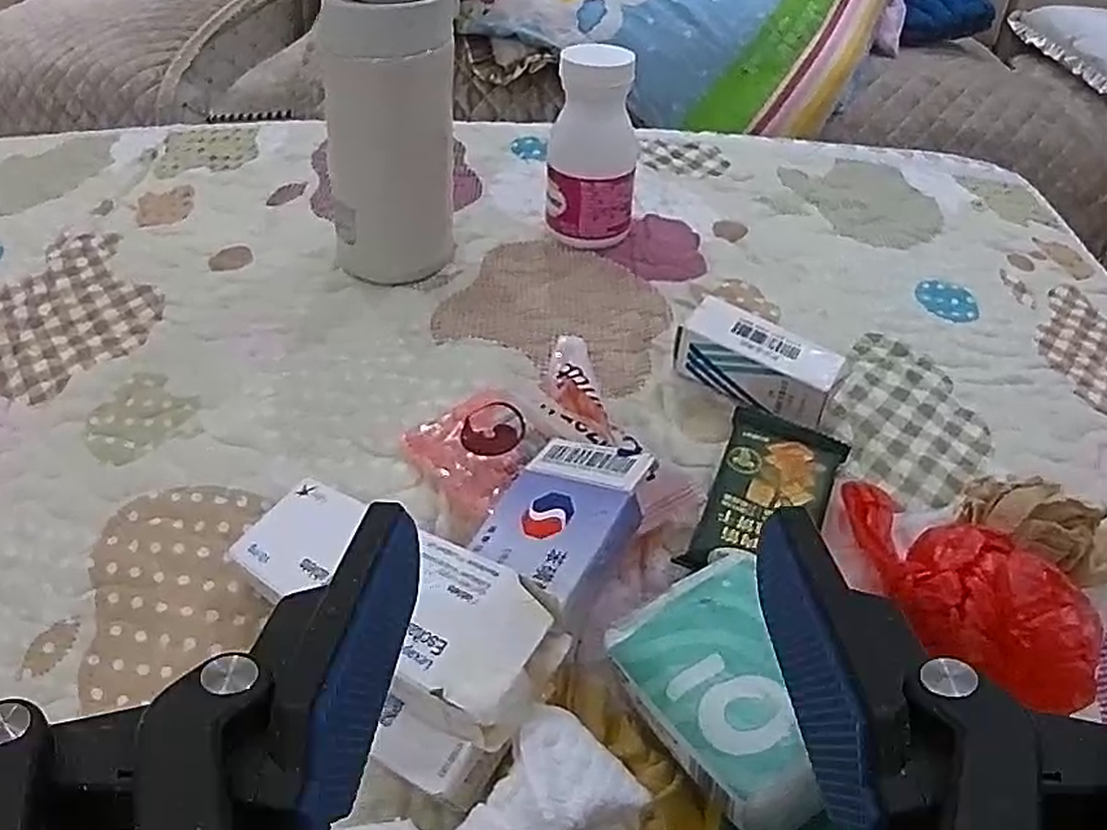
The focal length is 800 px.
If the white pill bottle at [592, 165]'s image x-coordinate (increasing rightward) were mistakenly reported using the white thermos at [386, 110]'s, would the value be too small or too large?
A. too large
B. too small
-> B. too small
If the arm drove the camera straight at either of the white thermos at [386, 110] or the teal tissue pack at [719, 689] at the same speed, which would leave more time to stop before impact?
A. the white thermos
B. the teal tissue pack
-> A. the white thermos
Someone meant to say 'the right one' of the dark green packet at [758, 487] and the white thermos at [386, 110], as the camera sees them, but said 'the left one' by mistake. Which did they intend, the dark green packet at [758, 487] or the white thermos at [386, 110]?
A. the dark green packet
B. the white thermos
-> A. the dark green packet
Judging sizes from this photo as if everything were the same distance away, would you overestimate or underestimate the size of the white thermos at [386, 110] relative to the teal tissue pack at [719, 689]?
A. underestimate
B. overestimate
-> A. underestimate
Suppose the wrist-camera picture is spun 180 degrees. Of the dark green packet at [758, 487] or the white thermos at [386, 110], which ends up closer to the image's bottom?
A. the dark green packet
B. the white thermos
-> B. the white thermos
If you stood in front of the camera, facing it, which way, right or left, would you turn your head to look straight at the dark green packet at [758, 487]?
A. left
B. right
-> A. left
